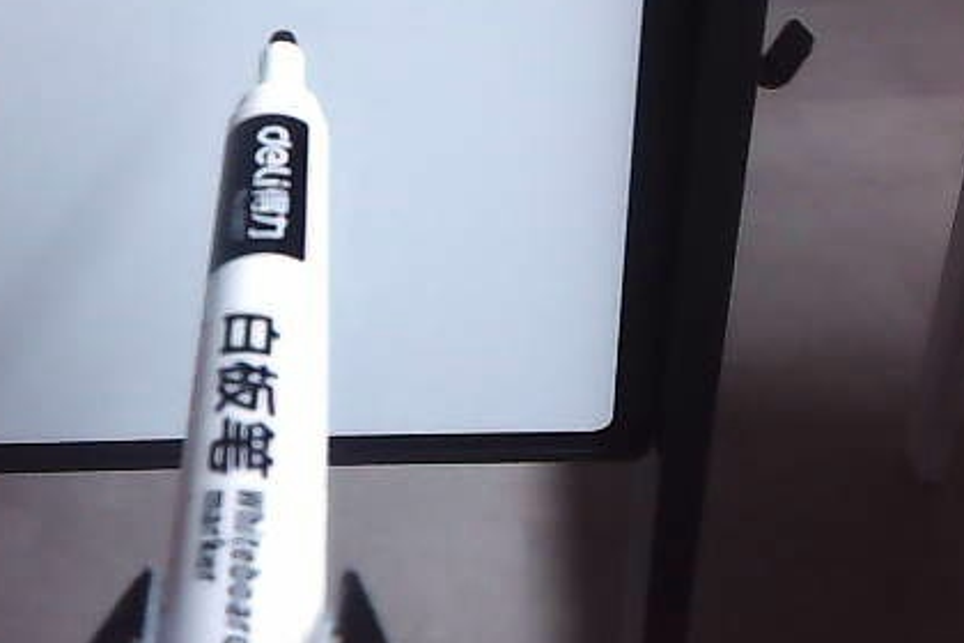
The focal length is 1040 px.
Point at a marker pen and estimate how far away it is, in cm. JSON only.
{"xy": [246, 575], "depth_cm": 9.2}
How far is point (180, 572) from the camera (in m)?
0.094
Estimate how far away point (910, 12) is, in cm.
280.1
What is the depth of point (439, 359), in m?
0.440
